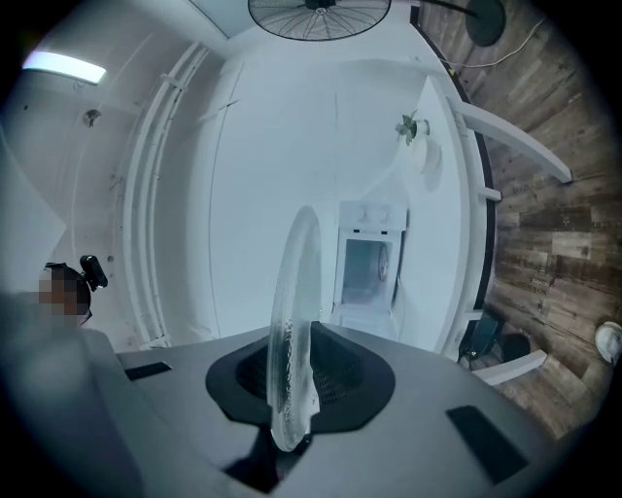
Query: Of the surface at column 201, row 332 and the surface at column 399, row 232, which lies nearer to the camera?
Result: The closer one is the surface at column 399, row 232.
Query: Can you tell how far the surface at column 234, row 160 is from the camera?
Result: That's 99.6cm.
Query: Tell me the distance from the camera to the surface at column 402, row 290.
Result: Its depth is about 47.3cm.
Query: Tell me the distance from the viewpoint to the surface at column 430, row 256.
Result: 30.9cm, roughly.
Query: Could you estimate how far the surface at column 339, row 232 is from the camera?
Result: Its depth is about 55.5cm.
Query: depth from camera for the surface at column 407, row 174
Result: About 45.1cm from the camera.
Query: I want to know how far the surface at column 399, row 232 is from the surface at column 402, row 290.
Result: About 21.2cm, straight-line.
